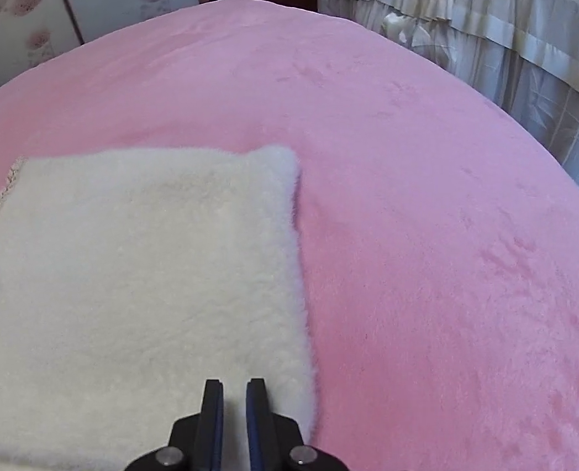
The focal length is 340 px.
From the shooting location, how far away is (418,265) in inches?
6.39

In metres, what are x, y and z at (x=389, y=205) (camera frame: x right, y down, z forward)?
(0.059, -0.019, 0.192)

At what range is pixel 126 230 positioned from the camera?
0.19 meters

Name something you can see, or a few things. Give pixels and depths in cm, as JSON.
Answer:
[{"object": "pink bed", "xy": [453, 252], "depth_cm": 16.7}]

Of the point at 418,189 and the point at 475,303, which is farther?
the point at 418,189

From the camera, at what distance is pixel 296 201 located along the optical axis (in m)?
0.20

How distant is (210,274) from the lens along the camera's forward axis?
0.517ft

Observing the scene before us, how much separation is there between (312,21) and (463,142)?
0.44 m

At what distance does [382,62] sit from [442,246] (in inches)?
11.54

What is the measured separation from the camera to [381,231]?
178mm

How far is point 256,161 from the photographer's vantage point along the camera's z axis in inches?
8.48

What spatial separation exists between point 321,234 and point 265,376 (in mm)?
82

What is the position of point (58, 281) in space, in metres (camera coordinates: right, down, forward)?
(-0.135, 0.022, 0.166)

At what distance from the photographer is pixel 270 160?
8.54 inches

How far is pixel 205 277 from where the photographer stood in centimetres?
15.7

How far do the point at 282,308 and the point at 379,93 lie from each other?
0.25 metres

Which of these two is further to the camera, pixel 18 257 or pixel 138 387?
pixel 18 257

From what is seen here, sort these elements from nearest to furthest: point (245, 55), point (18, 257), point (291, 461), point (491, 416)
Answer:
point (291, 461) → point (491, 416) → point (18, 257) → point (245, 55)
